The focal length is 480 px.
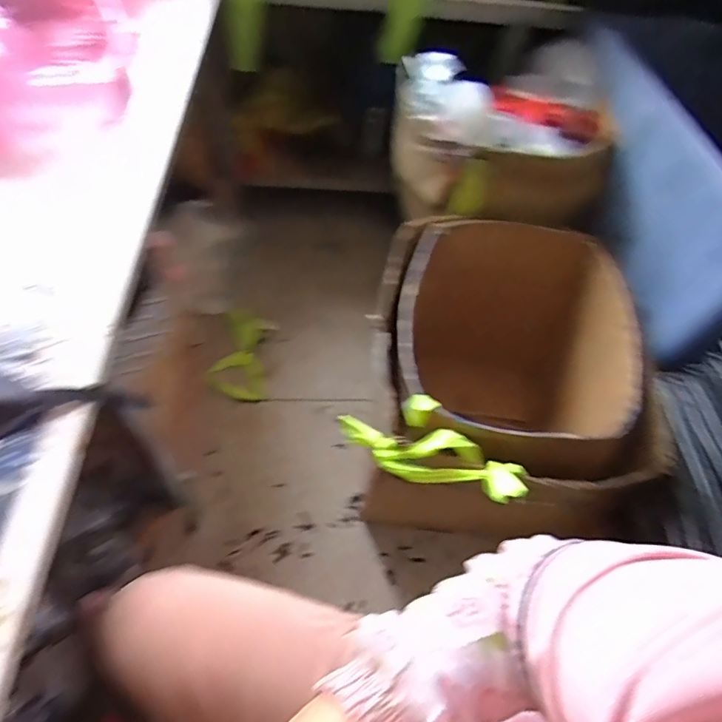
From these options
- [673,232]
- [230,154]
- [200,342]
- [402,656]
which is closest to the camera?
[402,656]

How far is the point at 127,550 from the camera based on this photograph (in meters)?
0.897

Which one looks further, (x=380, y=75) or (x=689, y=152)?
(x=380, y=75)

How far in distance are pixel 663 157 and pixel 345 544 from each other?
104.9 cm

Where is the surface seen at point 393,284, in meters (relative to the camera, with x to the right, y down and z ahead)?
(0.064, -0.150, 0.947)

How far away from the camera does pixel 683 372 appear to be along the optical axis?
0.775m

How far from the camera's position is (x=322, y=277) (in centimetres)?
170.7

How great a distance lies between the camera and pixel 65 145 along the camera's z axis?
0.734 metres

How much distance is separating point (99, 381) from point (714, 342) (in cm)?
84.7

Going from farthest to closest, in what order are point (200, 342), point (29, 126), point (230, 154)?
point (230, 154) → point (200, 342) → point (29, 126)

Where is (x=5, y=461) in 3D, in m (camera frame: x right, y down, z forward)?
(-0.330, 0.093, 0.449)

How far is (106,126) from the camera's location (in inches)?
30.25

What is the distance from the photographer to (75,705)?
2.552ft

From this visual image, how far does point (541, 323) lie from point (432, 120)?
56.3 centimetres

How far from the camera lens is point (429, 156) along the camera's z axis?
104.7cm

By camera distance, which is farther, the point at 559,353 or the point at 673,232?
the point at 559,353

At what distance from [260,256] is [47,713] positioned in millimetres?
1262

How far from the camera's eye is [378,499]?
3.947 feet

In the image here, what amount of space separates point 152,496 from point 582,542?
31.67 inches

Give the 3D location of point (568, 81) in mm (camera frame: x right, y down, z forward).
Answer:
(487, -657, 1134)

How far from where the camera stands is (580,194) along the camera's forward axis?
1.253 meters

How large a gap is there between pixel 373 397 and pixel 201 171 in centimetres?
82.5

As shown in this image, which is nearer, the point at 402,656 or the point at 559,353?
the point at 402,656
